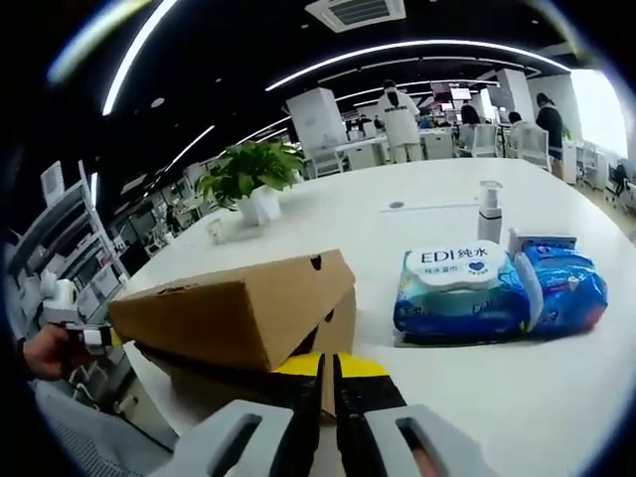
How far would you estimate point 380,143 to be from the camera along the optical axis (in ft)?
9.493

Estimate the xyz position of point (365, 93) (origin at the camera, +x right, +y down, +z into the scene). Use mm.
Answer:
(1039, -4678, 4668)

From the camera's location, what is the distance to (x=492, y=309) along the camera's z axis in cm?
14.7

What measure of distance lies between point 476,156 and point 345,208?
8.026 feet

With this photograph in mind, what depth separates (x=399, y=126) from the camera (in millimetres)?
2167

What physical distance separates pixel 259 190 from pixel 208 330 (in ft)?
2.094

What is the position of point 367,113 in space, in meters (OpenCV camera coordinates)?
(1.109, -4.148, 5.036)

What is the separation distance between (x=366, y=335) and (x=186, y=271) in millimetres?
633

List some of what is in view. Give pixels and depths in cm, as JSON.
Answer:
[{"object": "wipes packs", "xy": [467, 298], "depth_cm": 15.5}]

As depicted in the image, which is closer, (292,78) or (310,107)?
(292,78)

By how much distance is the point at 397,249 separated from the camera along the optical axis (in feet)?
1.141

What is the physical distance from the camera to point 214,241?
2.475 ft

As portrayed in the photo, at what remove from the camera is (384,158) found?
310.7 centimetres

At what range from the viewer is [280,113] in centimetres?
477.2

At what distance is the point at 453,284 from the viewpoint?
0.526ft

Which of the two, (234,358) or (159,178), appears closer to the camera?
(234,358)

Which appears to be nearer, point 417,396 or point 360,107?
point 417,396

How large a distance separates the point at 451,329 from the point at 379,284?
0.133m
